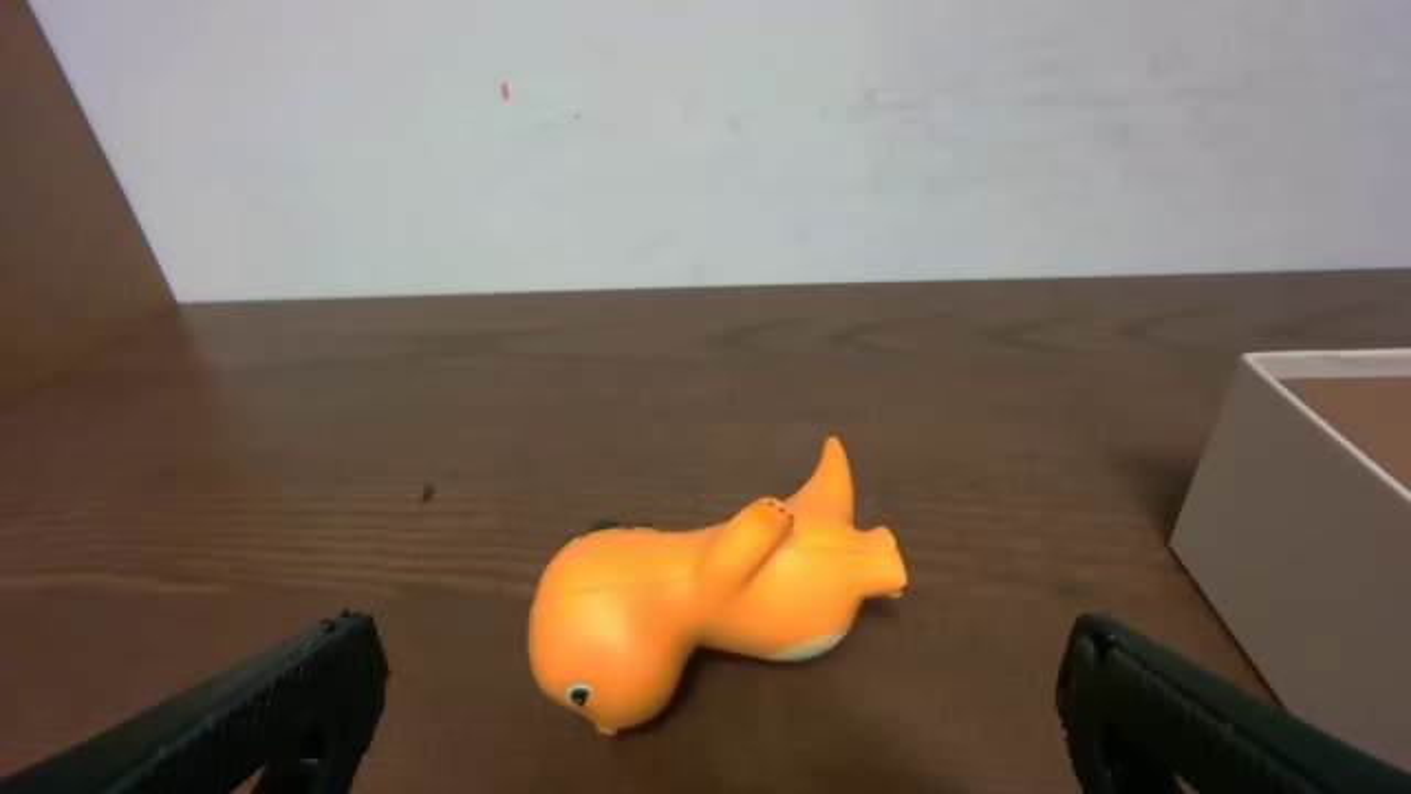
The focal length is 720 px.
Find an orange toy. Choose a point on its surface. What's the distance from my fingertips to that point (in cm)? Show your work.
Where the fingertips would meet: at (704, 651), depth ≈ 9.5 cm
Orange toy: at (752, 585), depth ≈ 25.1 cm
Ahead = object depth - fingertip depth = 25.1 - 9.5 = 15.6 cm
Right of the fingertips ≈ 1.5 cm
Down from the fingertips ≈ 3.2 cm
Distance = sqrt(ahead^2 + right^2 + down^2) = sqrt(15.6^2 + 1.5^2 + 3.2^2) = 16.0 cm
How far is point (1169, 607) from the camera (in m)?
0.302
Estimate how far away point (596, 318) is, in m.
0.574
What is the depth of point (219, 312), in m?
0.631
